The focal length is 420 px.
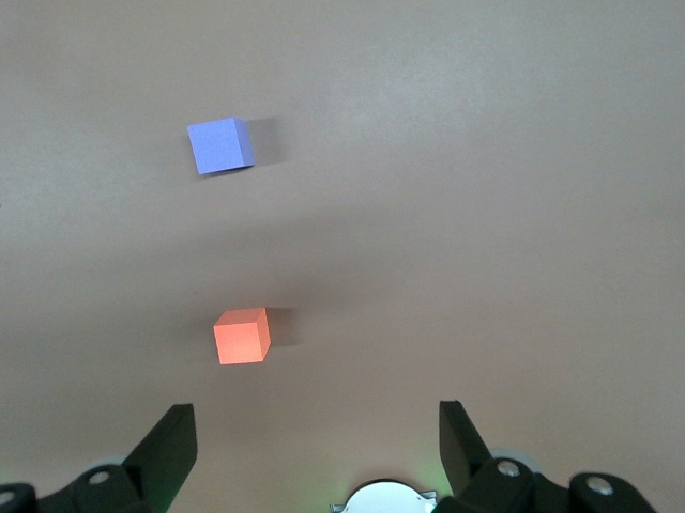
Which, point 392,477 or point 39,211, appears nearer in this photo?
point 39,211

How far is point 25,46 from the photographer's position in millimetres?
541

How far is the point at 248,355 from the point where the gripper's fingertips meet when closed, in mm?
447

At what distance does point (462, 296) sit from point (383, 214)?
0.173 m

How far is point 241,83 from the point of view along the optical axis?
1.798 feet

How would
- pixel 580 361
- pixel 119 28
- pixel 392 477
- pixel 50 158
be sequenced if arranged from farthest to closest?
pixel 392 477, pixel 580 361, pixel 50 158, pixel 119 28

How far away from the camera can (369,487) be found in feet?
2.287

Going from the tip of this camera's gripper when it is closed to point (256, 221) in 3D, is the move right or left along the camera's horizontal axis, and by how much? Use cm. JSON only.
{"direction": "left", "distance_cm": 11.7}

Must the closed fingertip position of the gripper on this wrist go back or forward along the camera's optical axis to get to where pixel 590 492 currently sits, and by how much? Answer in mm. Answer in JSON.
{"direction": "back", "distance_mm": 71}

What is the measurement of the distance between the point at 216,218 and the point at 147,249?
117 mm

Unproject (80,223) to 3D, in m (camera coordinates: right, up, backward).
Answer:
(-0.387, 0.050, -0.601)

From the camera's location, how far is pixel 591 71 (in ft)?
1.758

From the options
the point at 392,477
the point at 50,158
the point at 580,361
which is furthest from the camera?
the point at 392,477

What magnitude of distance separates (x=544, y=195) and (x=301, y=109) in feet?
1.170

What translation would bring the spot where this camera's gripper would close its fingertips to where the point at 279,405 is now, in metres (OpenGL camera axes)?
(-0.095, -0.181, -0.509)

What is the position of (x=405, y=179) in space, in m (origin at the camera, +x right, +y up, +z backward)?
(0.083, 0.110, -0.577)

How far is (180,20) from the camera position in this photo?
0.530m

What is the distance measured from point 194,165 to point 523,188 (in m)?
0.462

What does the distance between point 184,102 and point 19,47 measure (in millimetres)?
222

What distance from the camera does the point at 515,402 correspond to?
663 mm

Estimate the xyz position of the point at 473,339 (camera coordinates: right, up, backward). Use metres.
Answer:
(0.198, -0.125, -0.637)

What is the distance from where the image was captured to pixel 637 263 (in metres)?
0.601

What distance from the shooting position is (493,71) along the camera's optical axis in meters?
0.539

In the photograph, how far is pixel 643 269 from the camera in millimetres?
603

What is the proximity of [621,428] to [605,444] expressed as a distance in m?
0.038

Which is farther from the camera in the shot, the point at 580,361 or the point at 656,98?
the point at 580,361

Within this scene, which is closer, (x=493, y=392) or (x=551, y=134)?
(x=551, y=134)
